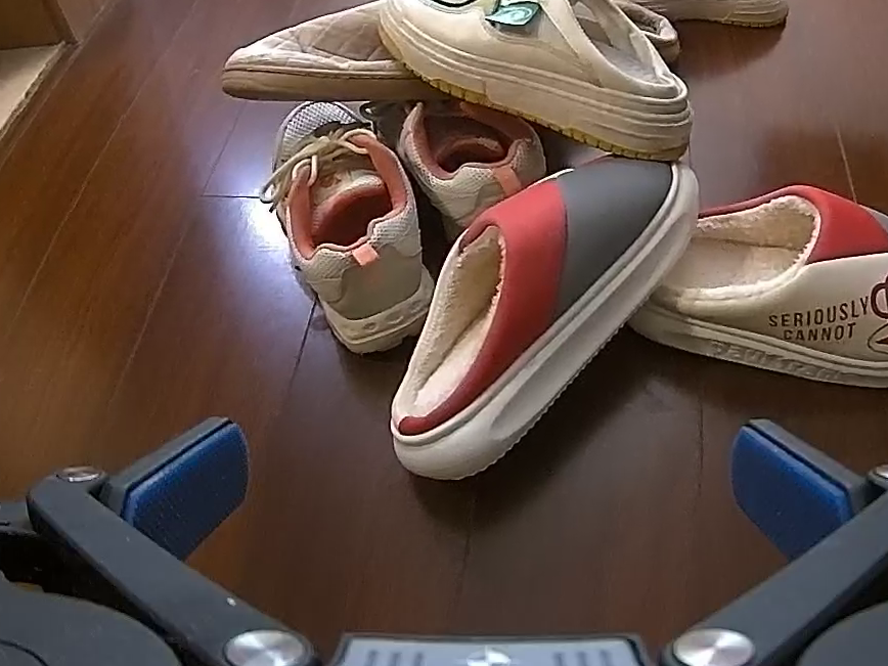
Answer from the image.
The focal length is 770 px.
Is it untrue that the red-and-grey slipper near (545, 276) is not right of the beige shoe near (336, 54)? yes
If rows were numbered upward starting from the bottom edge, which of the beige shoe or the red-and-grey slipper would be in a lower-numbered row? the red-and-grey slipper
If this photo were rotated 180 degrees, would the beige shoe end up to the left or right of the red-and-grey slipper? right
